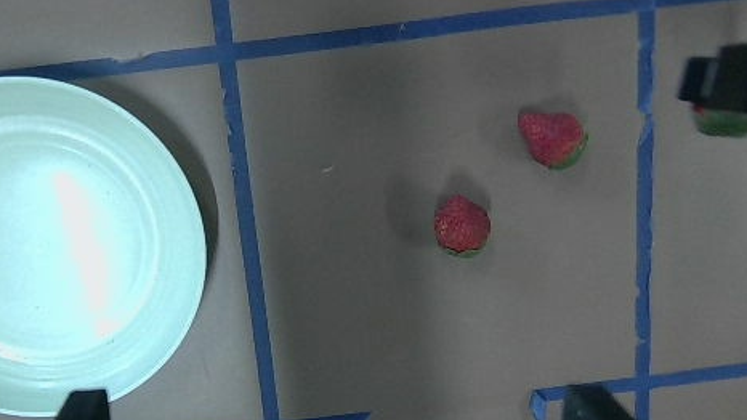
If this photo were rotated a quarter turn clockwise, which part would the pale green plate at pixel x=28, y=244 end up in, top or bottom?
top
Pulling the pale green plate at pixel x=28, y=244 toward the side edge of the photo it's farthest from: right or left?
right
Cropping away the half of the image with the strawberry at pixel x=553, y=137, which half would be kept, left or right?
left
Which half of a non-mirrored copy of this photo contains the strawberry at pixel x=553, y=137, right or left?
right
